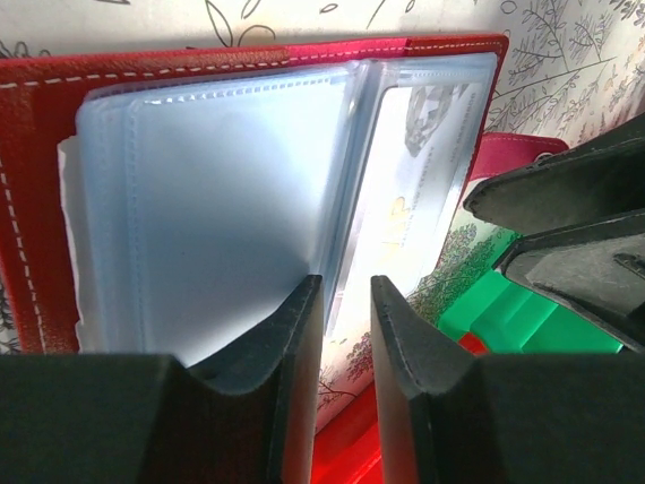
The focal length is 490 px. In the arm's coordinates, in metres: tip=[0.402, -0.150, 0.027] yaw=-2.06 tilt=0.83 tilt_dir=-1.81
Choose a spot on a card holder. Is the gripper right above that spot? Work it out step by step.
Card holder: at (1, 183)
Spot straight below the gripper: (335, 269)
Offset right in the image: about -0.068 m
Offset up in the image: about 0.066 m
Image right, in the arm's axes = (cos(yaw), sin(yaw)) = (cos(-2.06), sin(-2.06)) = (-0.470, -0.883)
Image up, in the arm's axes = (-sin(yaw), cos(yaw)) = (0.883, -0.470)
Move = offset right * image right + offset up * image up = -0.068 * (-0.470, -0.883) + 0.066 * (0.883, -0.470) = (0.090, 0.029) m
New position = tip + move = (0.402, -0.150) + (0.090, 0.029) = (0.492, -0.121) m
Distance to move = sqrt(0.090^2 + 0.029^2) = 0.095 m
Lined up (within 0.02 m)? 0.095 >= 0.02, so no
